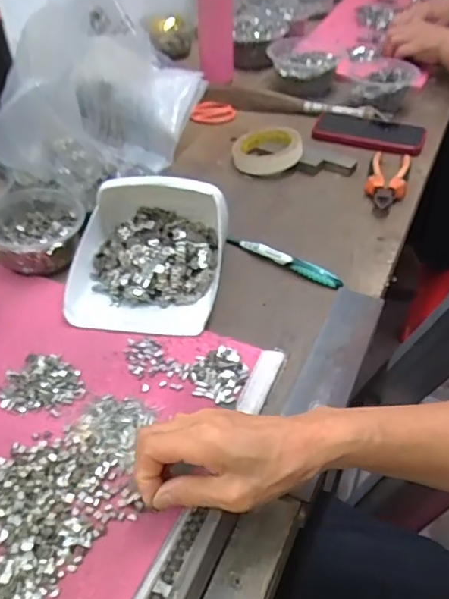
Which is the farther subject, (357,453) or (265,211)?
(265,211)

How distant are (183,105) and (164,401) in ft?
1.627

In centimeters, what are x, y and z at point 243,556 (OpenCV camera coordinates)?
(1.3, 18.7, 37.1)

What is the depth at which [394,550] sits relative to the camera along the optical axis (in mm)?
485

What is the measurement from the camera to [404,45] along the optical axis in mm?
968

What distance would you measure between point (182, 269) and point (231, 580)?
0.311m

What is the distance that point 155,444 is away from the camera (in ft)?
1.114

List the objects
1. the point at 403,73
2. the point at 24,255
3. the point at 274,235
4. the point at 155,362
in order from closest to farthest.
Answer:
the point at 155,362 < the point at 24,255 < the point at 274,235 < the point at 403,73

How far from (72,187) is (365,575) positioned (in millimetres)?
525

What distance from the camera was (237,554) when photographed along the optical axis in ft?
1.221

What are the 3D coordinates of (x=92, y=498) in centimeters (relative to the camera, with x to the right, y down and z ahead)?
(-10.0, 15.1, 38.8)

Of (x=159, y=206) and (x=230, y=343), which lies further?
(x=159, y=206)

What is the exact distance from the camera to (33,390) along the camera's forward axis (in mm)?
457

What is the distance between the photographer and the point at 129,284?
543 millimetres

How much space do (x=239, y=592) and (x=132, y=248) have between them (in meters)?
0.353

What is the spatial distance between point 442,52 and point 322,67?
21.6 cm

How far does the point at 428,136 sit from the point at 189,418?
0.713m

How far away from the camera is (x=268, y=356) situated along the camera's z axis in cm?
48.9

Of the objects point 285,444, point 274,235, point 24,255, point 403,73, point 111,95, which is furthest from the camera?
point 403,73

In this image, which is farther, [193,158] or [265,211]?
[193,158]

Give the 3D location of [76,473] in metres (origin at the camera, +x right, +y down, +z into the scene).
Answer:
(-0.115, 0.136, 0.400)

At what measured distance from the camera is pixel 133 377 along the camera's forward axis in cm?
47.4

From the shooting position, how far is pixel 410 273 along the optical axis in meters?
1.389
